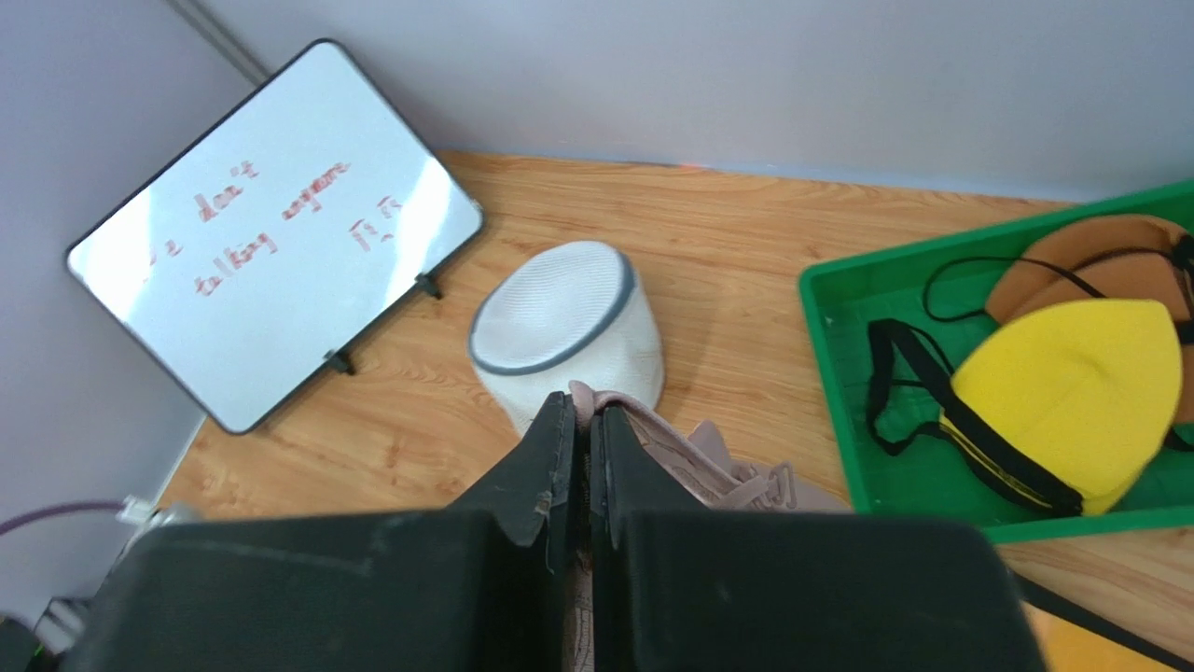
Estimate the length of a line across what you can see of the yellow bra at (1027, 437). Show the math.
Real span ~ 14.3 cm
Opposite edges: (1020, 316), (1032, 508)
Span in the image = sqrt((1032 - 1020)**2 + (508 - 316)**2) = 192 px
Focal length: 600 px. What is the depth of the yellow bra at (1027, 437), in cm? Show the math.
Distance = focal length * real span / span in the image = 600 * 14.3 / 192 = 44.7 cm
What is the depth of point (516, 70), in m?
0.668
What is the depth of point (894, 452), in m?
0.501
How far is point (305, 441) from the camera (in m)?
0.730
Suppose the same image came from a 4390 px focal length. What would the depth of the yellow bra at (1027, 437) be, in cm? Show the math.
Distance = focal length * real span / span in the image = 4390 * 14.3 / 192 = 327.0 cm
